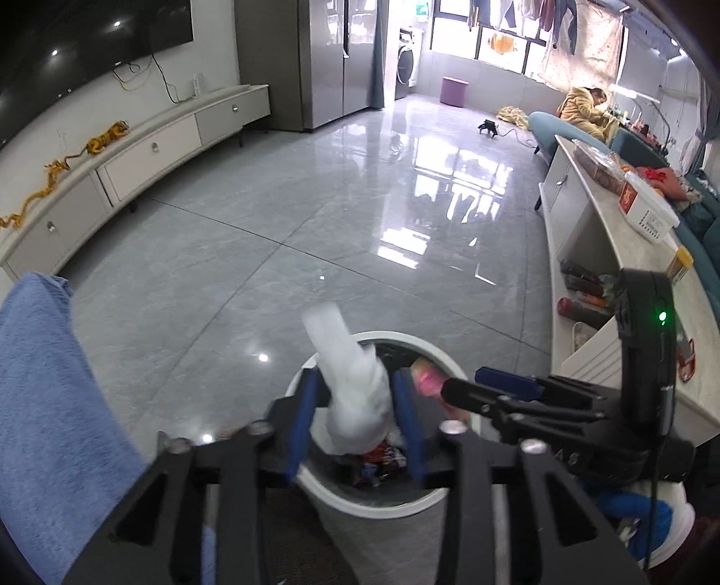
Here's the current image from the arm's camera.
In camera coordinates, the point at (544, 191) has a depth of 95.6 centimetres.
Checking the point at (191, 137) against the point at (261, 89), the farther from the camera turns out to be the point at (261, 89).
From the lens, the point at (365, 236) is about 91.0 centimetres away.
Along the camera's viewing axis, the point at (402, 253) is 86.5 centimetres out.
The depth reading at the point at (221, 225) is 94.4 centimetres.
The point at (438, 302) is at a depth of 74.9 centimetres.
